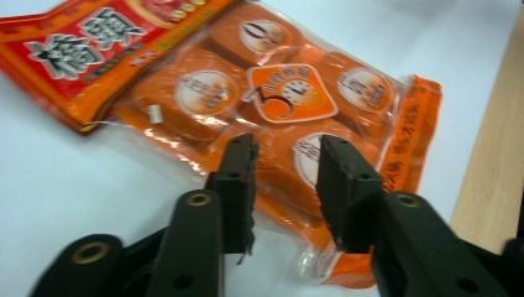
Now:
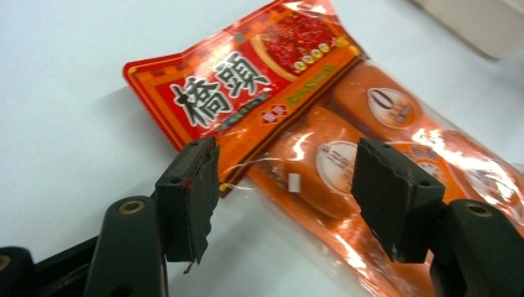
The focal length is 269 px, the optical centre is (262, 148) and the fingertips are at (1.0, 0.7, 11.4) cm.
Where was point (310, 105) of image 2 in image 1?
[181, 46]
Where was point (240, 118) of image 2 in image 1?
[111, 67]
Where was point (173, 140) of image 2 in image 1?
[30, 91]
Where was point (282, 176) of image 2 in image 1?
[142, 108]
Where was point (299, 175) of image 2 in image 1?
[159, 105]
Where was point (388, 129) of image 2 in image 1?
[258, 55]
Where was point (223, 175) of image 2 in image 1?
[87, 116]
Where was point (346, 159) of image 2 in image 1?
[207, 85]
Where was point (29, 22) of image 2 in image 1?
out of view
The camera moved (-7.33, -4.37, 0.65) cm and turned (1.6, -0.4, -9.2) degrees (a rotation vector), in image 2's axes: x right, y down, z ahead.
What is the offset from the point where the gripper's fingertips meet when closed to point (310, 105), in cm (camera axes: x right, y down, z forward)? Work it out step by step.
Same point in image 1: (181, 46)
Lens distortion: small
Corrected for the turn = (181, 46) rotated by (-1.6, 0.4, 9.2) degrees = (200, 43)
Parallax in x = 200 - 310 = -110 px
Pixels from centre = 200 - 262 = -62 px
Depth = (focal length * move right - pixels from centre * move ahead) / parallax = (269 * (-7.33) - (-62) * 0.65) / (-110) = (-1971.77 - (-40.3)) / (-110) = -1931.47 / (-110) = 17.6 cm
Right of the camera = (x - centre x) * depth / focal length = (310 - 262) * 17.6 / 269 = 3.1 cm
Down from the camera = (y - centre y) * depth / focal length = (105 - 148) * 17.6 / 269 = -2.8 cm
Offset = (right, down, depth) - fingertips = (3.1, -2.8, 17.6) - (1.0, 0.7, 11.4) = (2.1, -3.5, 6.2) cm
If I closed now, would that point be between the fingertips? no
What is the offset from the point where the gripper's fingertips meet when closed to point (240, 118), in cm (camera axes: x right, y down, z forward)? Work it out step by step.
Same point in image 1: (111, 67)
Lens distortion: small
Corrected for the turn = (111, 67) rotated by (-1.6, 0.4, 9.2) degrees = (129, 53)
Parallax in x = 129 - 240 = -111 px
Pixels from centre = 129 - 262 = -133 px
Depth = (focal length * move right - pixels from centre * move ahead) / parallax = (269 * (-7.33) - (-133) * 0.65) / (-111) = (-1971.77 - (-86.45)) / (-111) = -1885.32 / (-111) = 17.0 cm
Right of the camera = (x - centre x) * depth / focal length = (240 - 262) * 17.0 / 269 = -1.4 cm
Down from the camera = (y - centre y) * depth / focal length = (118 - 148) * 17.0 / 269 = -1.9 cm
Offset = (right, down, depth) - fingertips = (-1.4, -1.9, 17.0) - (1.0, 0.7, 11.4) = (-2.4, -2.6, 5.6) cm
If I closed now, would that point be between the fingertips? no
